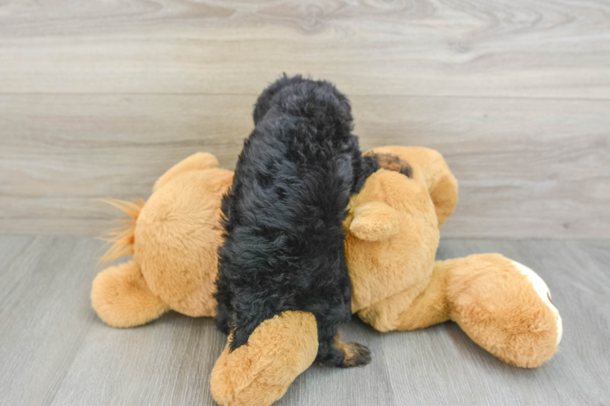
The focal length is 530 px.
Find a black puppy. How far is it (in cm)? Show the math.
Position in the image: (293, 216)
Opposite edges: (303, 79), (318, 358)
Span in the image = sqrt((318 - 303)^2 + (358 - 79)^2) = 279 px
Physical span: about 29.0 cm
Depth = focal length * physical span / span in the image = 530 * 29.0 / 279 = 55.1 cm
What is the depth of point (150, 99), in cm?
78.1
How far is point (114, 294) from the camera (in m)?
0.68
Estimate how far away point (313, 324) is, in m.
0.56
